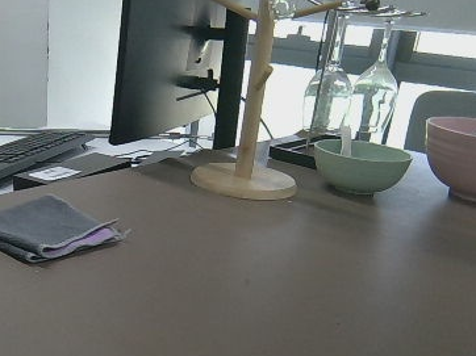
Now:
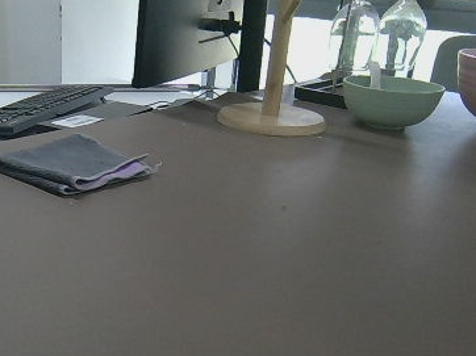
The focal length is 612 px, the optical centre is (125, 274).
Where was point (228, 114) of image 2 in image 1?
[201, 175]
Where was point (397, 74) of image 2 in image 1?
[371, 136]
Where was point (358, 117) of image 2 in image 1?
[328, 181]
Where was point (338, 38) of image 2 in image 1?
[312, 99]
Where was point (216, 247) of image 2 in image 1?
[177, 325]
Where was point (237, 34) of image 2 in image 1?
[214, 92]
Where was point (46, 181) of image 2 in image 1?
[13, 248]
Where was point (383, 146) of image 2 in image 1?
[351, 213]
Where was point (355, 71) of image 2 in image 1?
[329, 131]
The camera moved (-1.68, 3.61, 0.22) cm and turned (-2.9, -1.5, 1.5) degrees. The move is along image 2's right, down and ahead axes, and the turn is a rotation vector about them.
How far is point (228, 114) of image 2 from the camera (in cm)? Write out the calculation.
In image 1: (201, 175)
Lens distortion: small
Corrected for the turn = (201, 175) rotated by (2.9, 1.5, -1.5) degrees = (215, 140)
Disparity in y = 140 − 114 = 26 px
Pixels from centre = 140 − 274 = -134 px
Depth = (focal length × move down − pixels from centre × move ahead) ÷ disparity = (612 × 3.61 − (-134) × 0.22) ÷ 26 = (2209.32 − (-29.48)) ÷ 26 = 2238.8 ÷ 26 = 86.1 cm
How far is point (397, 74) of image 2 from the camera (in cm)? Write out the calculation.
In image 1: (371, 136)
Lens distortion: small
Corrected for the turn = (371, 136) rotated by (2.9, 1.5, -1.5) degrees = (389, 95)
Disparity in y = 95 − 74 = 21 px
Pixels from centre = 95 − 274 = -179 px
Depth = (focal length × move down − pixels from centre × move ahead) ÷ disparity = (612 × 3.61 − (-179) × 0.22) ÷ 21 = (2209.32 − (-39.38)) ÷ 21 = 2248.7 ÷ 21 = 107.1 cm
